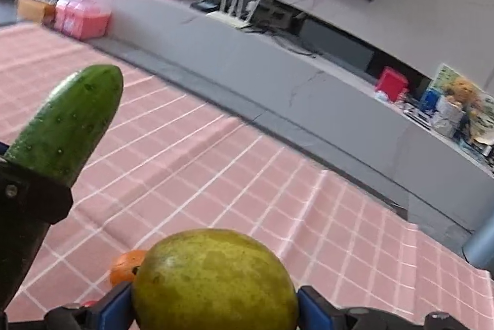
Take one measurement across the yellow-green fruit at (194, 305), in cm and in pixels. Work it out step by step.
Physical span ~ 5.5 cm
Opposite edges: (132, 305), (298, 305)
Span in the image = 298 - 132 = 166 px
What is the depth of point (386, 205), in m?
1.441
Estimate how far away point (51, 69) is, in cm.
56.5
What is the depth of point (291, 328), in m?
0.116
